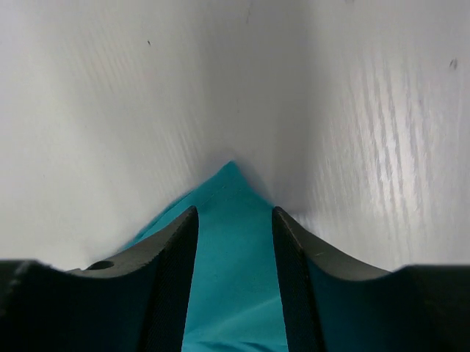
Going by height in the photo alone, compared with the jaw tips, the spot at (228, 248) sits lower.
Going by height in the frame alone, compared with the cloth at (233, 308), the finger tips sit higher.
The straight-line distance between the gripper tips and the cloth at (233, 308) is 3in.
